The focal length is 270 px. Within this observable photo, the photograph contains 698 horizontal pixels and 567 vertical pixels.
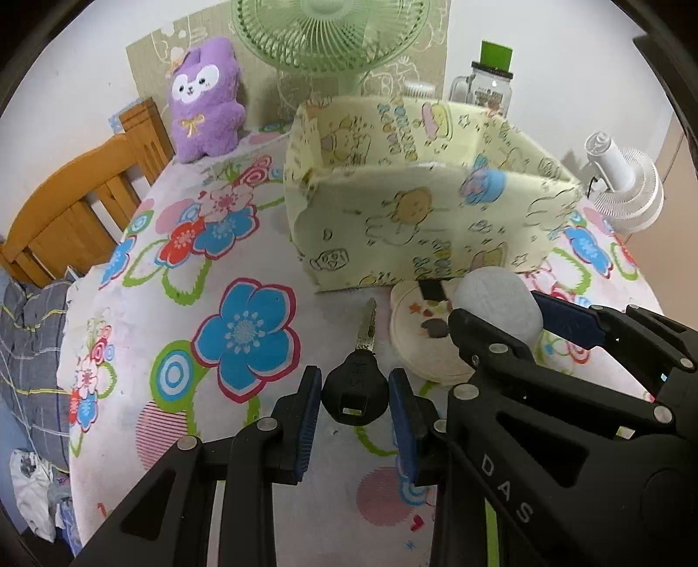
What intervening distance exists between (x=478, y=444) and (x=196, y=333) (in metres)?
0.198

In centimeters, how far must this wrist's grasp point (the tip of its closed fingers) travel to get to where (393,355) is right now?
4.8

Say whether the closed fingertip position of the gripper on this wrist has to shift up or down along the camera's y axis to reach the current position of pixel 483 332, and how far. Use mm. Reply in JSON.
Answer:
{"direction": "up", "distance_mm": 24}

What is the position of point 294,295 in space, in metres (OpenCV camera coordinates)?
(-0.043, -0.007, 0.197)

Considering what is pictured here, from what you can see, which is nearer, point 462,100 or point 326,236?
point 326,236

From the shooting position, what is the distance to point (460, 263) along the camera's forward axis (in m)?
0.175

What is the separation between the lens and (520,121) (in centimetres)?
44.2

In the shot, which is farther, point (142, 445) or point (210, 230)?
point (210, 230)

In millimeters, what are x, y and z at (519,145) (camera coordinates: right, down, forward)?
(147, -140, 170)

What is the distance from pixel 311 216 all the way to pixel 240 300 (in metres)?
0.103

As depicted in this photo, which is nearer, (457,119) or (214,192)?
(457,119)

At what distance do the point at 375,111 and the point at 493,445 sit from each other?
0.262m

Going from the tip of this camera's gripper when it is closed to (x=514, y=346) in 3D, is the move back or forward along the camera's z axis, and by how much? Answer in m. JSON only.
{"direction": "back", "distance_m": 0.048}

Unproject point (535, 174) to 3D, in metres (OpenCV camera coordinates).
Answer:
(0.149, -0.107, 0.161)

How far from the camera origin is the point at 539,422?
1.87 inches

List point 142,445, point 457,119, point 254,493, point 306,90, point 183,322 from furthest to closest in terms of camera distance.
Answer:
point 306,90 > point 457,119 > point 183,322 > point 142,445 > point 254,493

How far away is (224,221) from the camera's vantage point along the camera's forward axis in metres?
0.250

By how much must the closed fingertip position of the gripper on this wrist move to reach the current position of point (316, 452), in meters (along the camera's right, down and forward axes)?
(-0.020, 0.051, 0.008)

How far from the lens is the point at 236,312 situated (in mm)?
191

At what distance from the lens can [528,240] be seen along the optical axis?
159mm

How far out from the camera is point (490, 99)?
291 mm

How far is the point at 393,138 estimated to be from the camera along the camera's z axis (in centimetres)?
22.6

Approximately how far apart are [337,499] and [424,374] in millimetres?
92

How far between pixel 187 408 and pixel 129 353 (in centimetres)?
8.7

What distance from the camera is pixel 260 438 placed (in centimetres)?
6.8

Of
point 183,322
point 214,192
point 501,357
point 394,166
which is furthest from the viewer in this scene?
point 214,192

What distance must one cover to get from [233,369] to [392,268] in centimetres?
12.8
